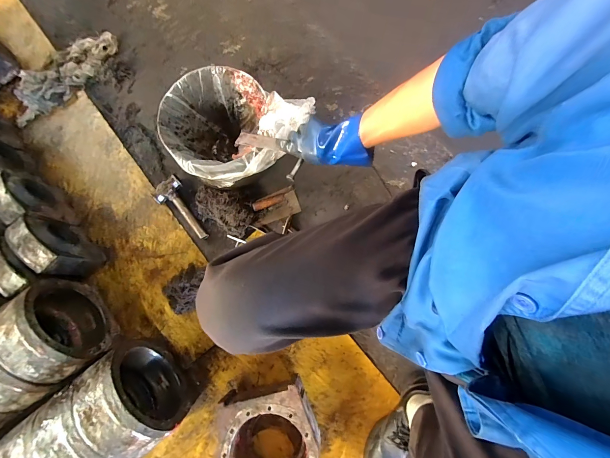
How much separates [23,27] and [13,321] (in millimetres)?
1098

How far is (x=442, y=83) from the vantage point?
363 mm

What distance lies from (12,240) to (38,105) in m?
0.52

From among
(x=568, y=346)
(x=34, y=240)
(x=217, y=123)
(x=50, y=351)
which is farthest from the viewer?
(x=217, y=123)

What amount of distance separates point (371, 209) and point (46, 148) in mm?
1090

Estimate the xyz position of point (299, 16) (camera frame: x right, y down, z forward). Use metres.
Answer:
(-0.020, -0.744, 0.992)

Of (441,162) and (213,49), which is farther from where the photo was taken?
(213,49)

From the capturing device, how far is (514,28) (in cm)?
25.3

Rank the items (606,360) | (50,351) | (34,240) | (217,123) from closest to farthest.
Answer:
(606,360), (50,351), (34,240), (217,123)

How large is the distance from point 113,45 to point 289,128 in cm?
79.0

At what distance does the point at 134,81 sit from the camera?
962 millimetres

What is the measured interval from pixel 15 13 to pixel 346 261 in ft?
5.05

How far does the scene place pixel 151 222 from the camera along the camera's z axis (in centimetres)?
84.3

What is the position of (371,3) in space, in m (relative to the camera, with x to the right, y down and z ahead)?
(0.309, -1.057, 1.323)

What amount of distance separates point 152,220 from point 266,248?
0.64 meters

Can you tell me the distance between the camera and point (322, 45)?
0.97 meters

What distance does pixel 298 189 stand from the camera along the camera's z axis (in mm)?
847

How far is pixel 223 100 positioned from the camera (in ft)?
2.62

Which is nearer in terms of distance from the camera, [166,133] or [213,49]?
[166,133]

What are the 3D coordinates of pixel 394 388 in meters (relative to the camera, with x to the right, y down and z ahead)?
(0.224, 0.400, 0.707)

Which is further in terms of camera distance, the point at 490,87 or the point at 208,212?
the point at 208,212

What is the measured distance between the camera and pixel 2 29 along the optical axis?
1.01 m

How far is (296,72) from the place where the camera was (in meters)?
0.94
